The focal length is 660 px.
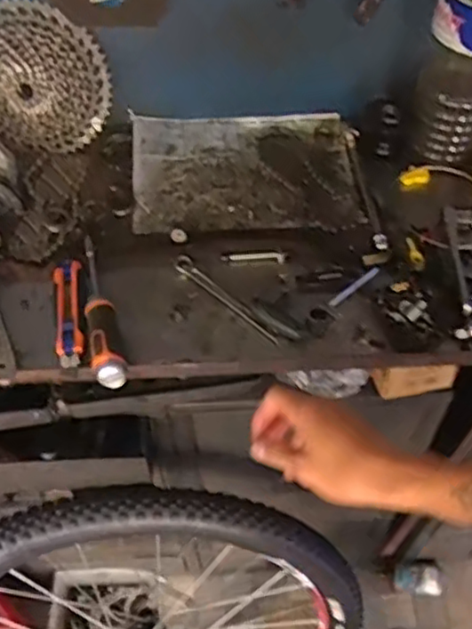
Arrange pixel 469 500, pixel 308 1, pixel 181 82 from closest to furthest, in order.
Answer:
pixel 469 500
pixel 308 1
pixel 181 82

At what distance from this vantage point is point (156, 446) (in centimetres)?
95.6

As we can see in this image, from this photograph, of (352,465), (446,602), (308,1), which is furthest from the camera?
(446,602)

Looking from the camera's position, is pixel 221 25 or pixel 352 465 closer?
pixel 352 465

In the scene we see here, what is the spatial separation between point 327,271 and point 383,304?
8.6cm

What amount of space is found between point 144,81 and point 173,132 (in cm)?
8.0

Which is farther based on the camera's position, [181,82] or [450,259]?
[181,82]

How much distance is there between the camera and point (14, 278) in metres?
0.803

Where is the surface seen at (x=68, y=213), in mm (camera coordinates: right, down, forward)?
(-214, -130, 851)

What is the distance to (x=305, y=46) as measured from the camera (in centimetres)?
85.6

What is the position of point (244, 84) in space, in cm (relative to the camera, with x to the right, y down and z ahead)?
(1.3, -31.9, 91.4)

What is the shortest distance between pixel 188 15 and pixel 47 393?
490 millimetres

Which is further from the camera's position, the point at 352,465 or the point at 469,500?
the point at 352,465

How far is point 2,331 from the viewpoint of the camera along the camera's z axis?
74.1 centimetres

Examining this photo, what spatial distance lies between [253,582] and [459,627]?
459mm

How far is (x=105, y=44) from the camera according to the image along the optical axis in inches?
32.54

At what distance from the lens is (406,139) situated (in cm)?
86.8

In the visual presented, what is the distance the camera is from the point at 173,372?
2.333 feet

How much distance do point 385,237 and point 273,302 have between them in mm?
171

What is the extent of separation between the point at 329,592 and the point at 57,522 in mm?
429

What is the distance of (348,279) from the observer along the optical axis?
2.616ft

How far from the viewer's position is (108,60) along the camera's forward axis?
2.773 feet

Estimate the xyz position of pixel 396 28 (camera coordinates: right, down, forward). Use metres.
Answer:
(0.200, -0.356, 0.817)
